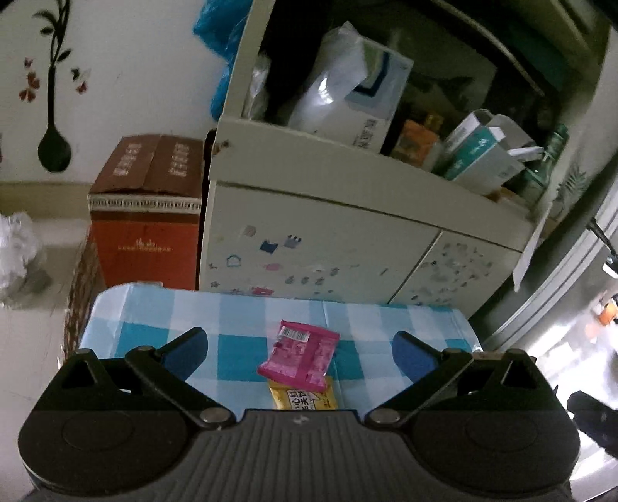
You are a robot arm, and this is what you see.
What's farther from the viewpoint: pixel (492, 317) or the yellow packet located at (303, 397)?
[A] pixel (492, 317) [B] the yellow packet located at (303, 397)
Answer:
A
How much farther from the camera is pixel (87, 256) than pixel (507, 275)?
[A] 2.6 inches [B] 5.5 inches
Answer:
B
Checking: how far is the checked cloth located at (154, 308) from my camera right now?
[A] 11.4 inches [B] 19.8 inches
Answer:
A
what is distance between the yellow packet located at (303, 397) and the pink packet located at (299, 355)
[A] 1.8 inches [B] 5.2 inches [C] 3.1 inches [D] 8.8 inches
Answer:
A
What's the distance from my viewpoint to the pink packet located at (299, 355)?
[A] 22.5 inches [B] 11.3 inches
Answer:
B
Does pixel (107, 317) sit beyond the 4 inches mark from the camera?
[A] No [B] Yes
Answer:
B
